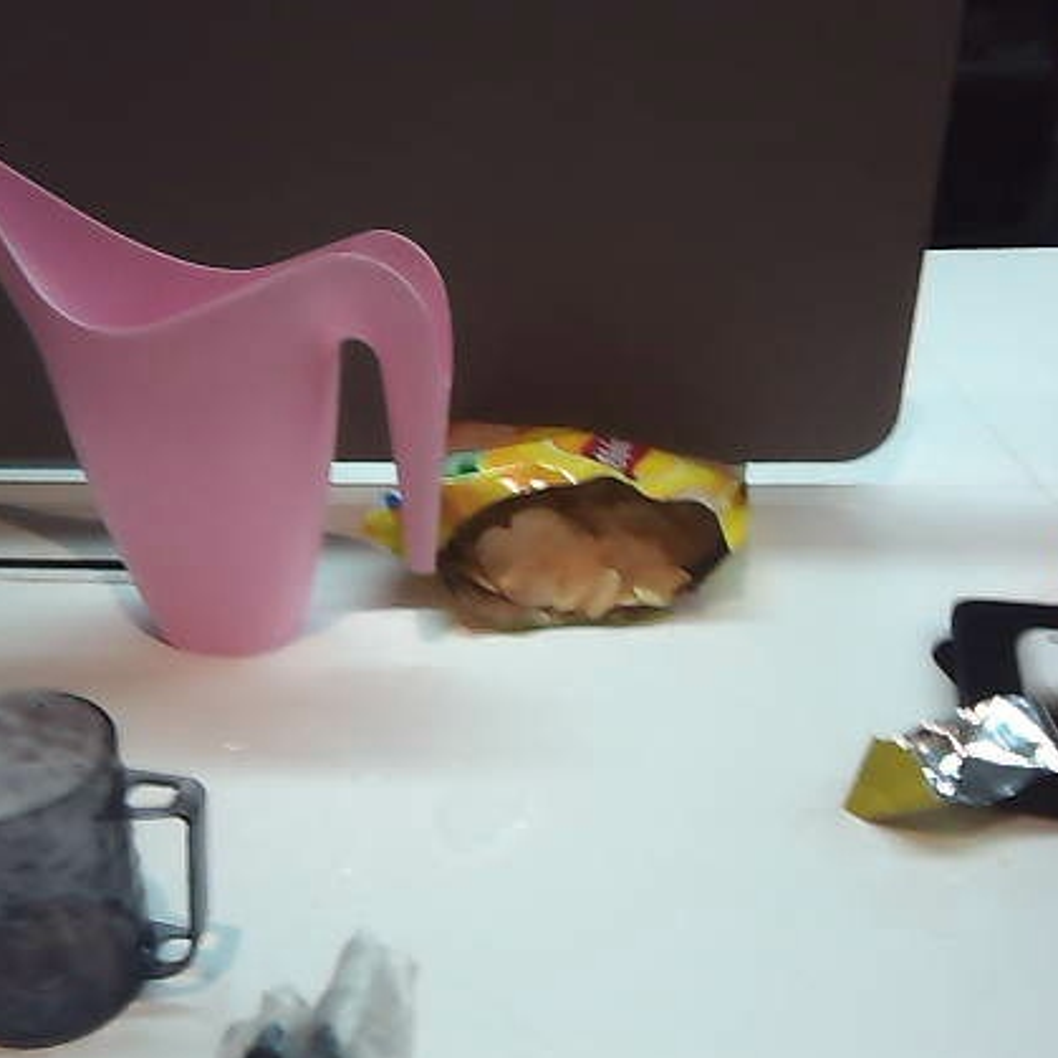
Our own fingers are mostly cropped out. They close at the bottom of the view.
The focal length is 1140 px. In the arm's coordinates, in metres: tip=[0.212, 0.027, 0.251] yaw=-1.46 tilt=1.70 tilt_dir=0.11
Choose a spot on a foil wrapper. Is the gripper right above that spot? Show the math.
Foil wrapper: pixel (958, 761)
Going straight down, the gripper lands: below the image
Error right in the image: about 0.218 m
Error up in the image: about 0.339 m
Image right, in the arm's axes = (cos(yaw), sin(yaw)) = (cos(-1.46), sin(-1.46)) = (0.111, -0.994)
Image up, in the arm's axes = (-sin(yaw), cos(yaw)) = (0.994, 0.111)
Move = error right * image right + error up * image up = 0.218 * (0.111, -0.994) + 0.339 * (0.994, 0.111) = (0.361, -0.179) m
New position = tip + move = (0.212, 0.027) + (0.361, -0.179) = (0.573, -0.152) m
Distance to move = sqrt(0.361^2 + (-0.179)^2) = 0.403 m
Lined up (within 0.02 m)? 0.403 >= 0.02, so no
